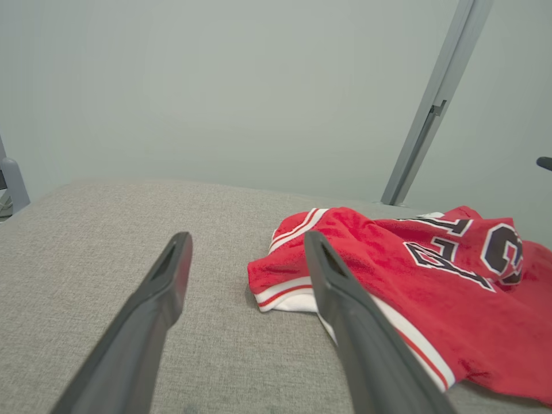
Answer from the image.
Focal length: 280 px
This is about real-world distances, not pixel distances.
The point at <381, 233> and the point at <57, 249> are 285 mm apart.
The point at <499, 274> is at a depth of 233 mm.
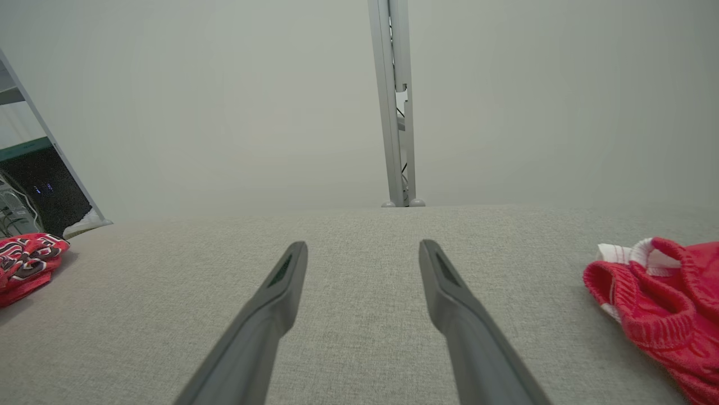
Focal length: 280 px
The metal post seen at <396, 100> and the point at <162, 284> are 526 mm apart.
The point at <530, 180> is at a depth of 601 mm.
